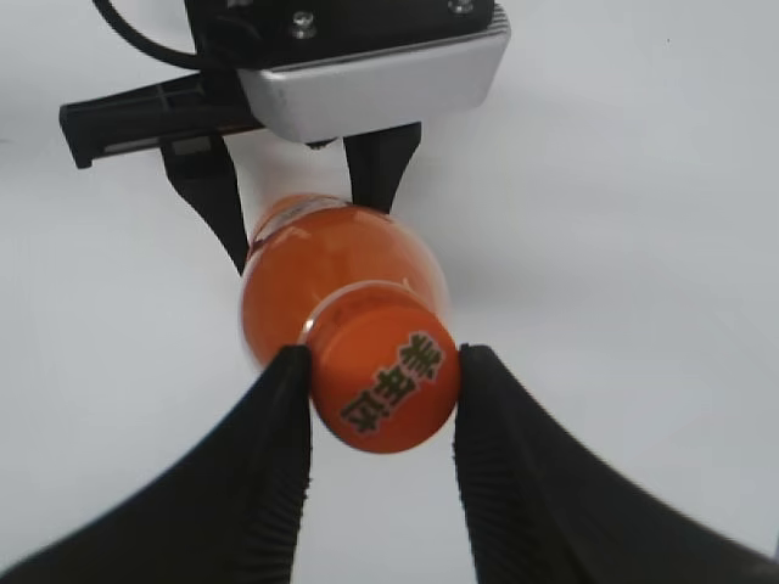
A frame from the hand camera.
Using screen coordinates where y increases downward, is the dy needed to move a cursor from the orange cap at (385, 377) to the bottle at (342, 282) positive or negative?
Negative
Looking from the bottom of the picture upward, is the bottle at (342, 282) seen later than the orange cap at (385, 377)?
Yes
